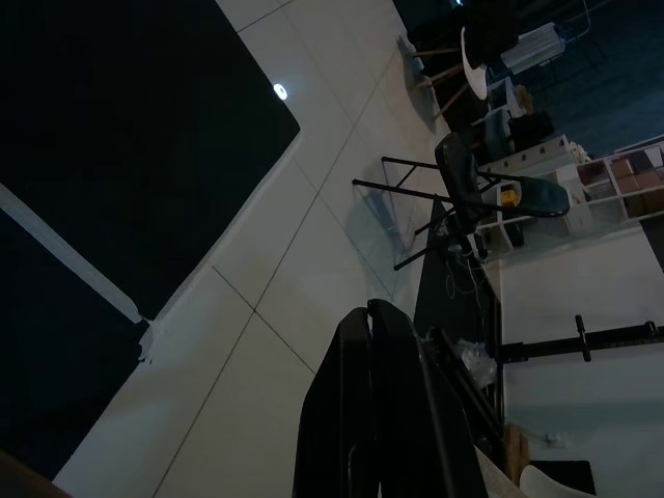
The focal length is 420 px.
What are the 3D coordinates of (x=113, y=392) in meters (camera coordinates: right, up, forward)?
(-0.398, -0.270, 0.762)

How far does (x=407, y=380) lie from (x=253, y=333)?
108.5 cm

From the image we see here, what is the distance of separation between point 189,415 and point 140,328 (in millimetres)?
222

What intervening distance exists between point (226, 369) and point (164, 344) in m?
0.18

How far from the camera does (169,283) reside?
0.89 metres

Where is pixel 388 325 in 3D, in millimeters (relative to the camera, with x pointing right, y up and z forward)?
(12, -17, 88)

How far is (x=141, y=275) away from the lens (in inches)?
32.92

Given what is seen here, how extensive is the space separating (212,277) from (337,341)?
1007 millimetres

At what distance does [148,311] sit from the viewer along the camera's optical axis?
2.726 feet

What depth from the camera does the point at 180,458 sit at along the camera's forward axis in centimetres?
85.6

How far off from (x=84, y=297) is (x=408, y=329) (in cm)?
80.8

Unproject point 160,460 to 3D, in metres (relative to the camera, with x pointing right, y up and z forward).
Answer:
(-0.338, -0.424, 0.823)

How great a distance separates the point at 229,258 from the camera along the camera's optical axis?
43.59 inches

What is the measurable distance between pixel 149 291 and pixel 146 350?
0.12 m

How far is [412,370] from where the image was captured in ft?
0.25

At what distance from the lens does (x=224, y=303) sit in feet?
3.47

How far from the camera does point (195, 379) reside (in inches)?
36.56

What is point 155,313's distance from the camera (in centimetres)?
84.0
